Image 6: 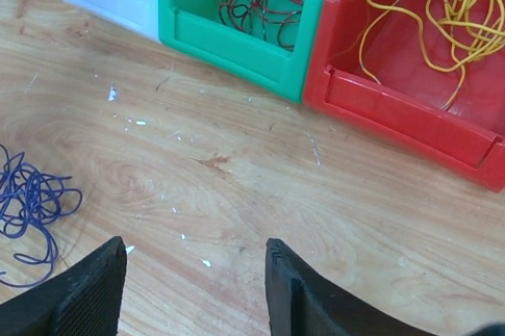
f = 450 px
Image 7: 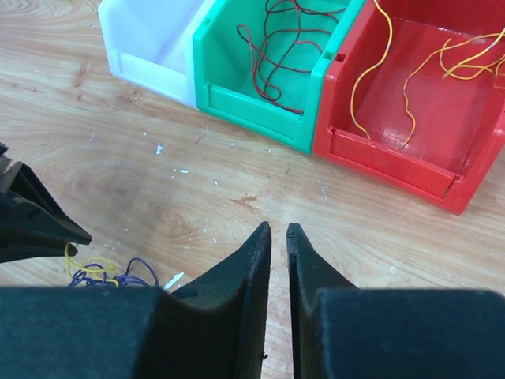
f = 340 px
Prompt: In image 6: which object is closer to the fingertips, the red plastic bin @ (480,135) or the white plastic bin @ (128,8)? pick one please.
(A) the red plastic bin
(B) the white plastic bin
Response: A

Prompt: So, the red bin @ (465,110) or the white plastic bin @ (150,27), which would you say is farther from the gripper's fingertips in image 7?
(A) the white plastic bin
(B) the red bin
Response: A

